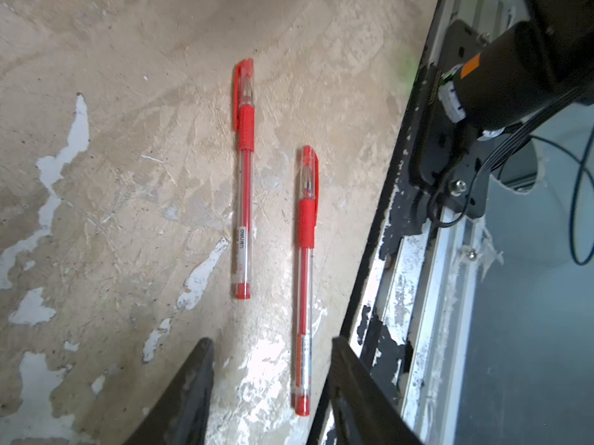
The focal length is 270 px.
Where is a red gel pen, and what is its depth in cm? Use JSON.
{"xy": [243, 75], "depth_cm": 18.3}
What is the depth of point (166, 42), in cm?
18.0
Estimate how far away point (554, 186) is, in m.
0.274
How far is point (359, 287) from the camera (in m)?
0.185
